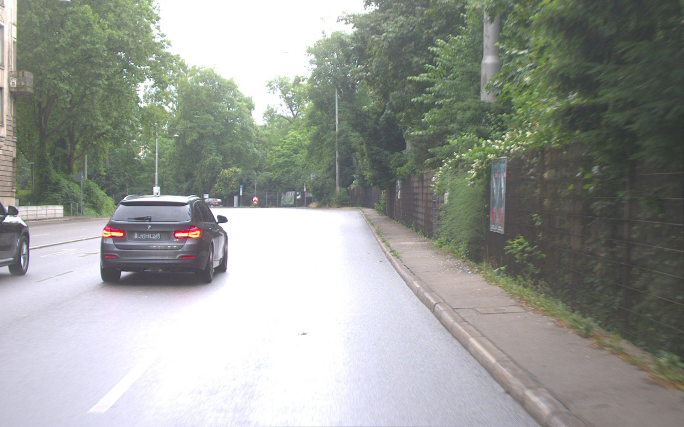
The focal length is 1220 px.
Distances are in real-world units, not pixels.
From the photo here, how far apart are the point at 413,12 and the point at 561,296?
2819 centimetres

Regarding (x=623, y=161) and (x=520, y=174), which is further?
(x=520, y=174)

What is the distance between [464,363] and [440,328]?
8.54ft

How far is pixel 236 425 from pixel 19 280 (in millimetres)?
12899

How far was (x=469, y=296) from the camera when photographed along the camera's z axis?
16.0 m

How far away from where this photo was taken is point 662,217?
10166 millimetres

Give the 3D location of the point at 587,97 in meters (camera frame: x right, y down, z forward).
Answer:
(2.31, -1.04, 11.36)

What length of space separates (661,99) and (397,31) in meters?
29.8

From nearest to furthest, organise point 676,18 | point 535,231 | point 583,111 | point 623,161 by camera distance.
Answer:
point 676,18
point 623,161
point 583,111
point 535,231

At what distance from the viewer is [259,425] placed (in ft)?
26.5

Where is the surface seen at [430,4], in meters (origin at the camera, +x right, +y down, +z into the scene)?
(2.92, -6.55, 39.37)

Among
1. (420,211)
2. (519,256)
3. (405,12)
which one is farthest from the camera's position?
(420,211)

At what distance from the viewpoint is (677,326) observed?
11.5 m

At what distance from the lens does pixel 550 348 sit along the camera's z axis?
10.8 metres

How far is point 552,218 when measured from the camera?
51.5 feet

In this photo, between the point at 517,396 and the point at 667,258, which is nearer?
the point at 517,396

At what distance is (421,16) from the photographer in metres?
39.6

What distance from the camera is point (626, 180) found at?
1200 cm

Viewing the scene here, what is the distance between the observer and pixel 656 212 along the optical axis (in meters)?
9.74

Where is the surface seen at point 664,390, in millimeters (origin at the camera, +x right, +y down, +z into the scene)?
(2235, 1238, 8392)

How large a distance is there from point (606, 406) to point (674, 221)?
235 centimetres

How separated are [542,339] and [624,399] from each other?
10.8 feet

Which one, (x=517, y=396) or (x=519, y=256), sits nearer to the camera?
(x=517, y=396)
